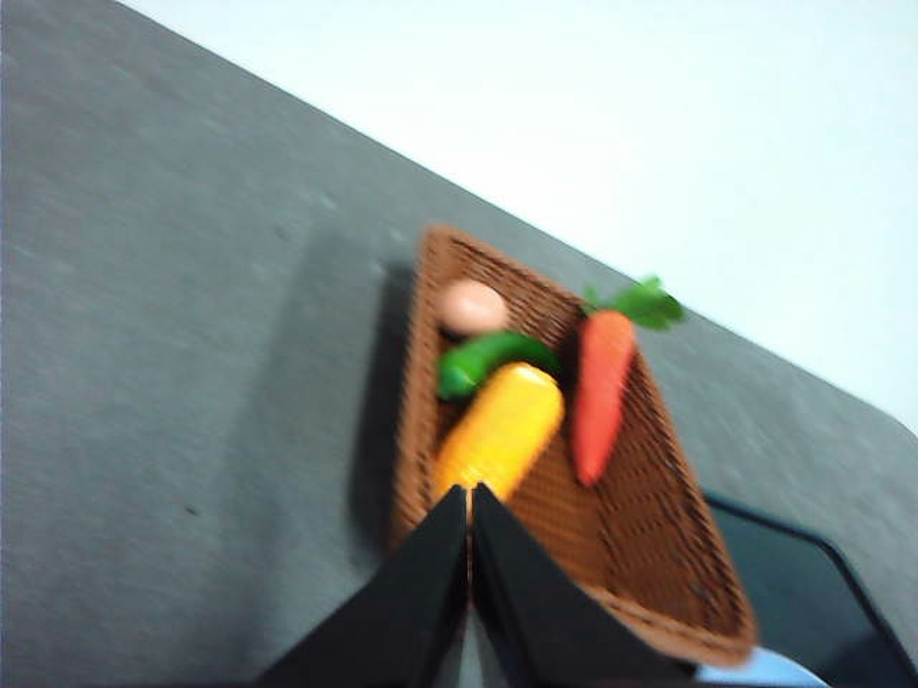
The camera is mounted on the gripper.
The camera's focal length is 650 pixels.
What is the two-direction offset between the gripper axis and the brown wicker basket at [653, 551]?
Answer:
In the plane normal to the approach direction, the tool must move to align with the brown wicker basket by 103mm to the right and 168mm down.
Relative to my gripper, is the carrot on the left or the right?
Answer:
Horizontally, the carrot is offset from the gripper to the right.
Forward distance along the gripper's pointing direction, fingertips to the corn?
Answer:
To be level with the corn, the gripper must still advance 200mm.
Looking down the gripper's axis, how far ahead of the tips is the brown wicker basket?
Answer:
Looking down the gripper's axis, the fingertips are behind the brown wicker basket by 200mm.
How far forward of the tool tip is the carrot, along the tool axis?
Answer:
Ignoring sideways offset, the carrot is ahead of the fingertips along the approach axis by 307mm.
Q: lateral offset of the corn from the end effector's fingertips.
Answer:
Measured left/right from the fingertips, the corn sits 15mm to the right.
